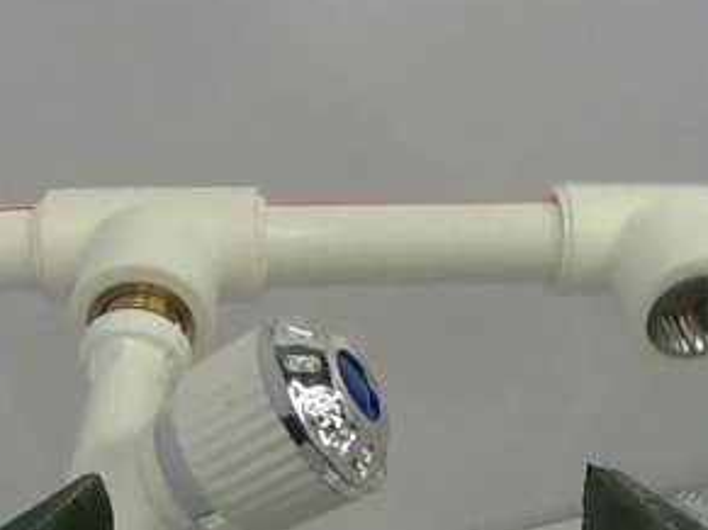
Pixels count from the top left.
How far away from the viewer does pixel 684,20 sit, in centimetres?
That's 58.5 centimetres.
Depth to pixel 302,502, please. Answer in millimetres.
I'd say 167 millimetres.
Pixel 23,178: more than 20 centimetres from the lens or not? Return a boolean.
True
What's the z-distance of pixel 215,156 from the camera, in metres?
That's 0.523 metres.
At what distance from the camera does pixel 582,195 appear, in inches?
11.1 inches from the camera.
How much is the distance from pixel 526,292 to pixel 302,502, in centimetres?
Looks like 48.6 centimetres.
